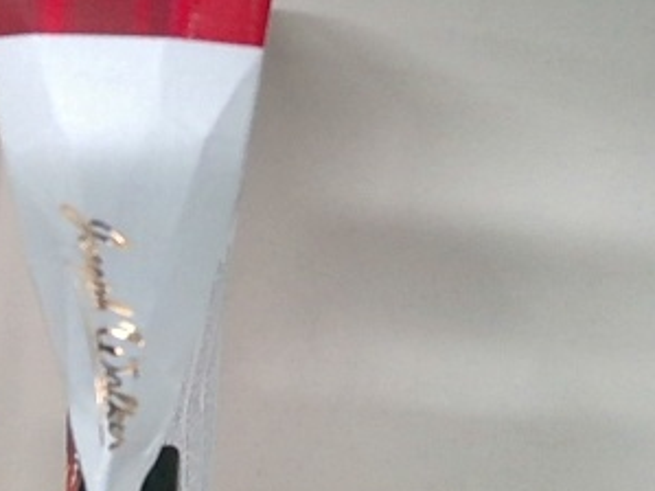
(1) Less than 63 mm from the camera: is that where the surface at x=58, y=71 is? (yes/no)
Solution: No.
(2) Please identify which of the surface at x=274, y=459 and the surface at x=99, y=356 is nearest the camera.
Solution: The surface at x=99, y=356.
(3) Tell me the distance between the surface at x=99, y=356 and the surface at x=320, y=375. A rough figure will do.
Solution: 159 mm.
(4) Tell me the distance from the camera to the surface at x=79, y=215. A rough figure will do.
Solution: 120 mm.
